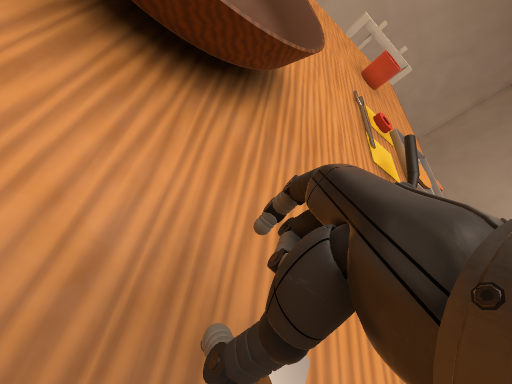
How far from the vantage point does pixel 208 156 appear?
252 millimetres

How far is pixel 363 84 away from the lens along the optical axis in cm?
86.0

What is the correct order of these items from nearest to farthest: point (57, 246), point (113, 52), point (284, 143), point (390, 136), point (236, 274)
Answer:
point (57, 246), point (236, 274), point (113, 52), point (284, 143), point (390, 136)

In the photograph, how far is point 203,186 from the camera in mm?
230

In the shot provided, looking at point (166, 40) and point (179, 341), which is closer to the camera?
point (179, 341)

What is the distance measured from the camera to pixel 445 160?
11.483 ft

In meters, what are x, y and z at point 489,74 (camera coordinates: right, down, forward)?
(2.827, -1.423, 3.228)

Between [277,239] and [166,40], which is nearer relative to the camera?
[277,239]

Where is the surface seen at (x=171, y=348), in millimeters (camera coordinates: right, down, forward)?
(-49, 92, 156)

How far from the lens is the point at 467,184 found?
313.7 cm

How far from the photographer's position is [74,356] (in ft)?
0.421

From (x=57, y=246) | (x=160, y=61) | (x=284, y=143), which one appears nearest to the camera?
(x=57, y=246)

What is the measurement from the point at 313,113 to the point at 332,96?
0.154 metres

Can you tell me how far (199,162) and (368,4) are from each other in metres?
3.474

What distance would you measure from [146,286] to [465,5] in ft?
12.949

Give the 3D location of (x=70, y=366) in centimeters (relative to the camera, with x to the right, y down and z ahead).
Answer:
(-8.8, 8.2, 12.6)

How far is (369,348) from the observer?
266 millimetres

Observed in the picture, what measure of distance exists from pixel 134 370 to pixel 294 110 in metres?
0.384

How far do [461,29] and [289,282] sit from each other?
4.031 metres

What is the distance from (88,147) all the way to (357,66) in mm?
987

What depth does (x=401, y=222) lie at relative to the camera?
62mm

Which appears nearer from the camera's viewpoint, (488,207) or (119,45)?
(119,45)

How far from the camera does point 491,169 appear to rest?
3.007 m
